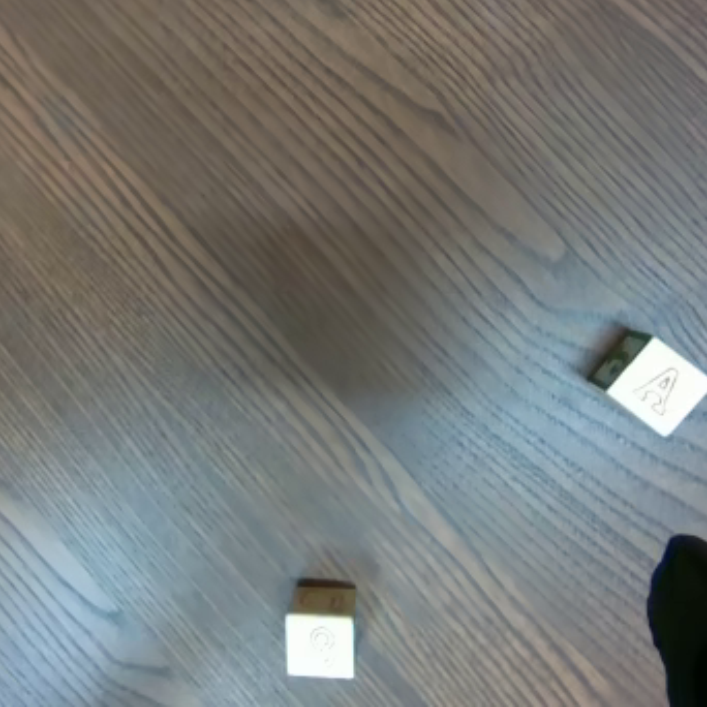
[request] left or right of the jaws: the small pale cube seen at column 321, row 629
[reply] right
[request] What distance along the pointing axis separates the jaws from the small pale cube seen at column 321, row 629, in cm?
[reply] 14.3 cm
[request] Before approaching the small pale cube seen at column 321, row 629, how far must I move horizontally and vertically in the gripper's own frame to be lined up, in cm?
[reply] right by 1.4 cm / down by 18.0 cm
